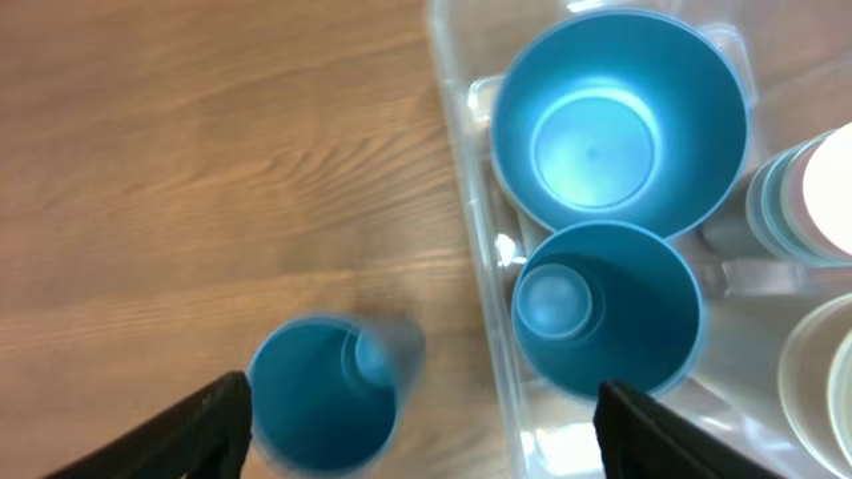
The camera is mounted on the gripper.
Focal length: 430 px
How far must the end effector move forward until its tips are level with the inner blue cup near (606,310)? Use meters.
0.218m

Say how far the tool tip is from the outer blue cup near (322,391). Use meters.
0.263m

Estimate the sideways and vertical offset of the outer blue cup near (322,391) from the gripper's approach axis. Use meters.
Left 0.080m, down 0.178m

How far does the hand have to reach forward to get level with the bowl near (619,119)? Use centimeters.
29.4cm

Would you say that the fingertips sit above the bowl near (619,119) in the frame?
No

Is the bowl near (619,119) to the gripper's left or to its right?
Right

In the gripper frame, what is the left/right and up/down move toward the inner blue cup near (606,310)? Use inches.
Right 5.7in, down 5.2in

